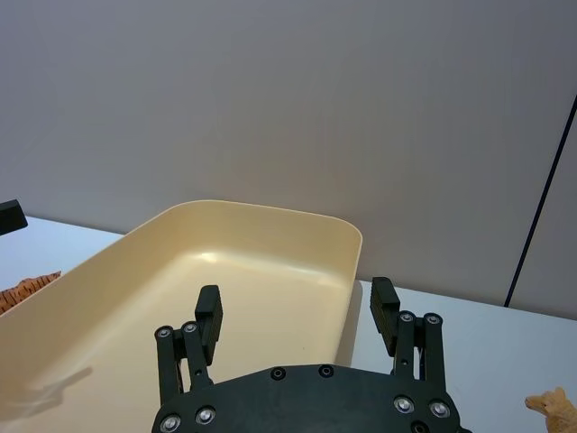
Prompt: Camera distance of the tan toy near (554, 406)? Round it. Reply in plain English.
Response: Somewhere near 9 in.

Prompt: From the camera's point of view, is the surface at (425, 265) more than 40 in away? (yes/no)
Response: No

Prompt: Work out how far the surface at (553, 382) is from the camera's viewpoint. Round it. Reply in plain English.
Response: Close to 13 in.

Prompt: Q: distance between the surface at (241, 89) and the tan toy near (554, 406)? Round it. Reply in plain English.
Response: It comes to 15 in.

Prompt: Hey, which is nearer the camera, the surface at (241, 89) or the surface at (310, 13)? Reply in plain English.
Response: The surface at (310, 13), by the look of it.

